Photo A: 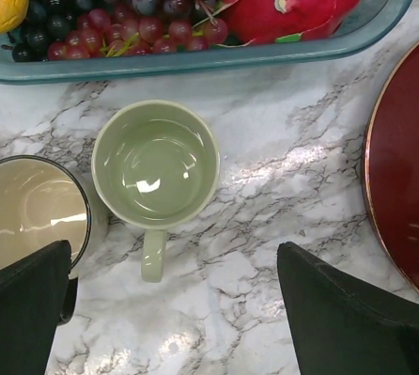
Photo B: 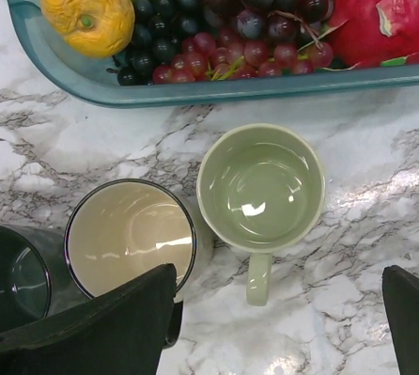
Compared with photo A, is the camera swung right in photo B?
No.

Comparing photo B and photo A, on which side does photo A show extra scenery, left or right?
Right.

